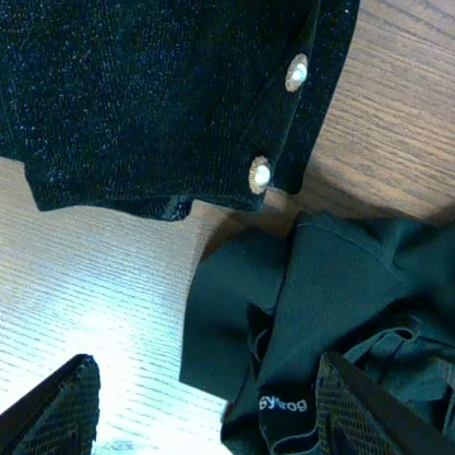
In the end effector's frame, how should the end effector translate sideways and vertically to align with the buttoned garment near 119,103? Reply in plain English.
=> To center the buttoned garment near 119,103 on the tool axis, the gripper moves 0.053 metres left and 0.027 metres up.
